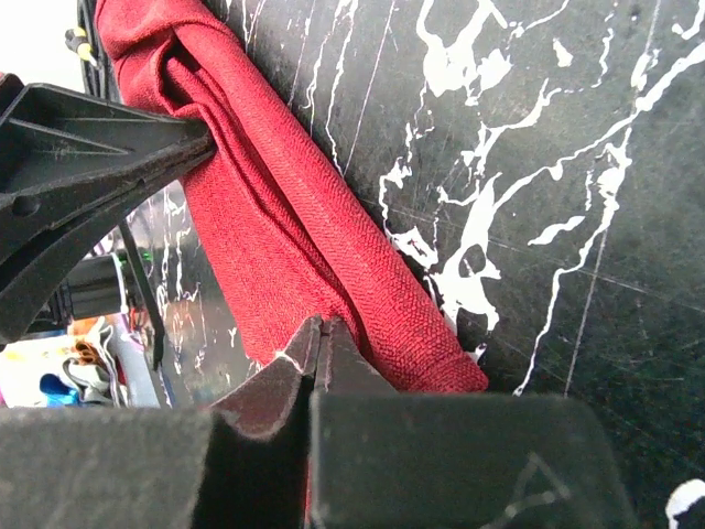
[request] How far away from the viewer does the surface at (475, 366) sit? Use cm. Answer in JSON.
[reply] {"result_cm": 11.3}
[request] How much deeper does the surface at (7, 172) sit in the image than the surface at (541, 363)? Use cm. Answer in JSON.
[reply] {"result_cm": 8.8}
[request] Tell me how far into the scene the surface at (106, 140) sits, measured from the camera. Use cm. Answer in JSON.
[reply] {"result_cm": 20.3}
[request] What is the depth value of the surface at (282, 316)? Use cm. Answer in JSON.
[reply] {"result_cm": 16.5}
[request] Work out how far the surface at (522, 153) is from the camera's viewpoint. Use cm. Answer in JSON.
[reply] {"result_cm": 9.6}
